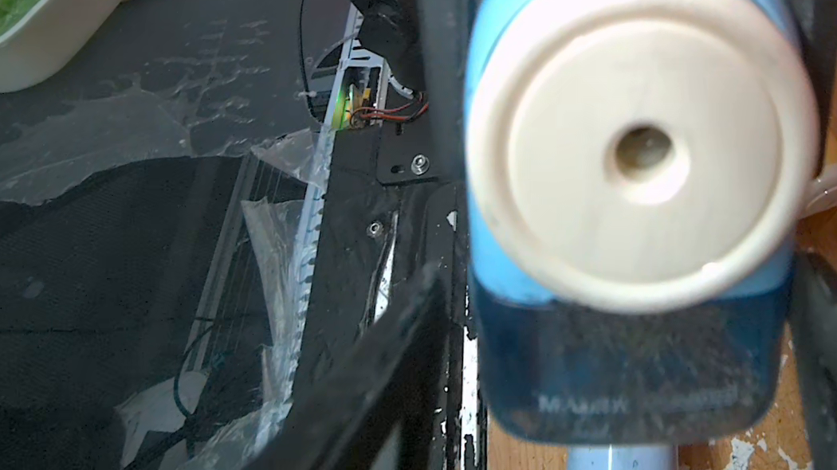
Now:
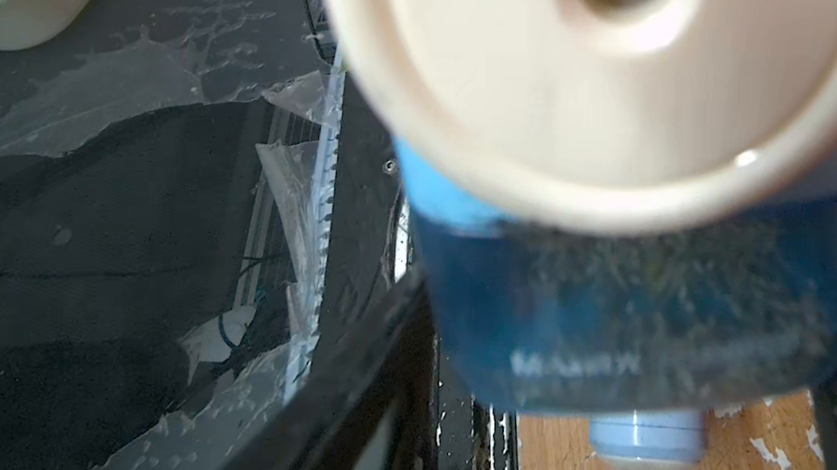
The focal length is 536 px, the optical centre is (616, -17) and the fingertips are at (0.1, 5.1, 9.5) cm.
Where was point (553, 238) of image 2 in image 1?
[576, 313]
